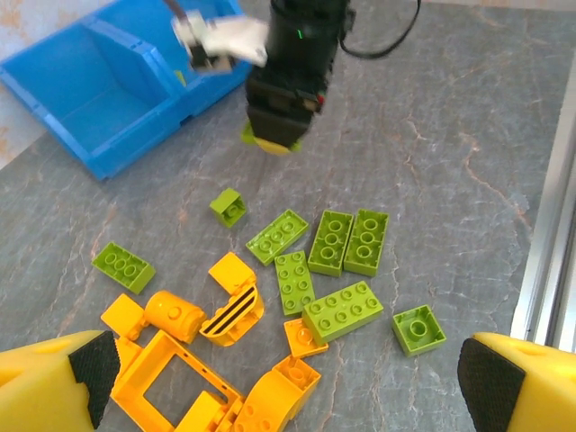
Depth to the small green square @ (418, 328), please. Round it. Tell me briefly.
It's about 0.30 m away.
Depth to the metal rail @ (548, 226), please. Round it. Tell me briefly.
It's about 0.35 m away.
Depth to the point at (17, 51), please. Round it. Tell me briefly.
It's about 0.53 m away.
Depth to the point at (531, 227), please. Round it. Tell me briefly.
It's about 0.35 m away.
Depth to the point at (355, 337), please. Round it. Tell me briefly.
It's about 0.32 m away.
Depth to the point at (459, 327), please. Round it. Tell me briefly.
It's about 0.31 m away.
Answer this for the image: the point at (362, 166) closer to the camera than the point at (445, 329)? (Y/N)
N
